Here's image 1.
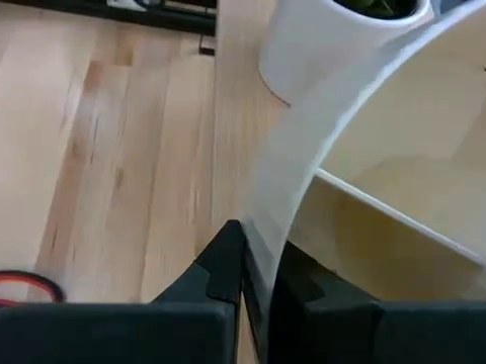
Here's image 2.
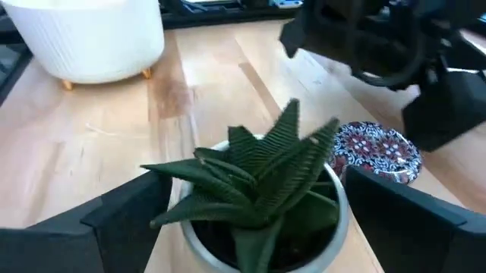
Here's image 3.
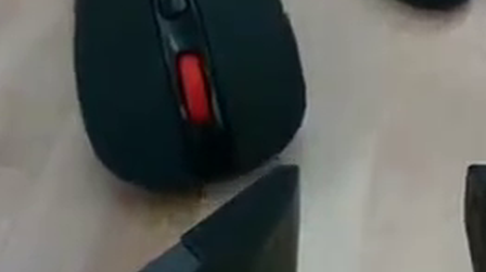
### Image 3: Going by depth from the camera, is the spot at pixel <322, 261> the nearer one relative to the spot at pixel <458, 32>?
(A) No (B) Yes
B

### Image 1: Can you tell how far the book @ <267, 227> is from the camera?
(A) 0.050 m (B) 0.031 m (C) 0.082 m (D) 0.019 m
C

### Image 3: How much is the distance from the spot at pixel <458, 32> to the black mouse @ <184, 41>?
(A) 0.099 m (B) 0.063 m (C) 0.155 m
A

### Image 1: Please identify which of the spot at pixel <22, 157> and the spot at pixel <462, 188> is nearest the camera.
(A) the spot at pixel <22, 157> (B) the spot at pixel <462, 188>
B

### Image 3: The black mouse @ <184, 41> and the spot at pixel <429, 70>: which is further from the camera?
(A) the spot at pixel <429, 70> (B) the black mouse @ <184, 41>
A

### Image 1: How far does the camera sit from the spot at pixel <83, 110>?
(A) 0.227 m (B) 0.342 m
B

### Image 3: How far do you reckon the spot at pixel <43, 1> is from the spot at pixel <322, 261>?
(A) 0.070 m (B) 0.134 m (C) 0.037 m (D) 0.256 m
B

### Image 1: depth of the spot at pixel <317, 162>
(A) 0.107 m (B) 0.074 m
B

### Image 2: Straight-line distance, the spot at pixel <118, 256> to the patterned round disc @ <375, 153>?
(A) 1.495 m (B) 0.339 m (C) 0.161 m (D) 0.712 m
C

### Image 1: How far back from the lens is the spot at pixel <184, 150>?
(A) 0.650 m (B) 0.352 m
B

